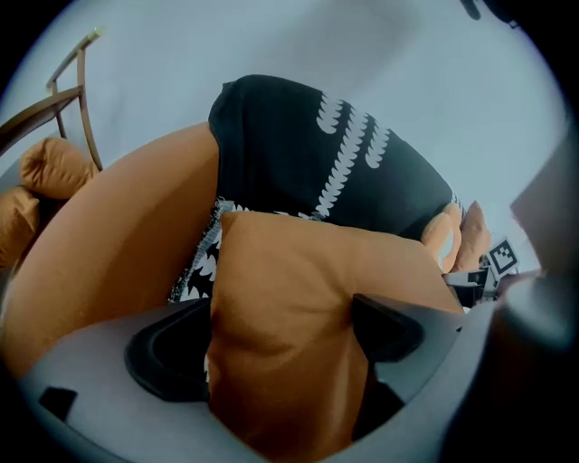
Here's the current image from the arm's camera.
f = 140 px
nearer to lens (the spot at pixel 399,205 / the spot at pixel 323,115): the spot at pixel 323,115
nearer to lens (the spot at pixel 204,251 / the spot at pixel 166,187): the spot at pixel 166,187
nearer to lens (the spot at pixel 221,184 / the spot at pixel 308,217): the spot at pixel 221,184
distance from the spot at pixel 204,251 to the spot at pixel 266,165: 0.203 metres
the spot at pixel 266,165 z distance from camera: 0.261 metres
